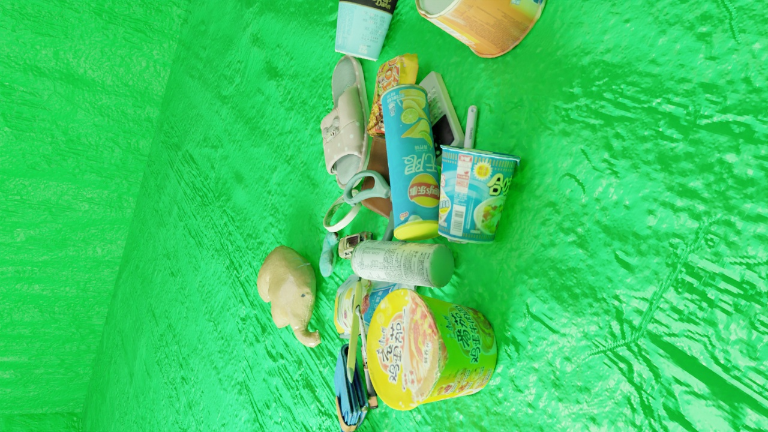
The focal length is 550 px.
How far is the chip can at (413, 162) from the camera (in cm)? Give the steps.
Edge pixels: (404, 85), (419, 240)
True size across the line of sight ~ 21.6 cm
Size in the image = sqrt((419 - 404)**2 + (240 - 85)**2) = 156 px
Depth = focal length * true size / size in the image = 550 * 21.6 / 156 = 76.2 cm
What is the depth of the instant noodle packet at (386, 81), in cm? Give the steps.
Edge pixels: (397, 56), (382, 137)
True size across the line of sight ~ 13.2 cm
Size in the image = sqrt((397 - 382)**2 + (137 - 56)**2) = 82 px
Depth = focal length * true size / size in the image = 550 * 13.2 / 82 = 88.5 cm
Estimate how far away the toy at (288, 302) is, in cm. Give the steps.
Edge pixels: (292, 248), (299, 341)
True size across the line of sight ~ 17.7 cm
Size in the image = sqrt((299 - 292)**2 + (341 - 248)**2) = 93 px
Depth = focal length * true size / size in the image = 550 * 17.7 / 93 = 104.7 cm
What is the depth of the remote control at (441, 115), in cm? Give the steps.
Edge pixels: (432, 71), (451, 145)
True size across the line of sight ~ 11.2 cm
Size in the image = sqrt((451 - 432)**2 + (145 - 71)**2) = 76 px
Depth = focal length * true size / size in the image = 550 * 11.2 / 76 = 81.1 cm
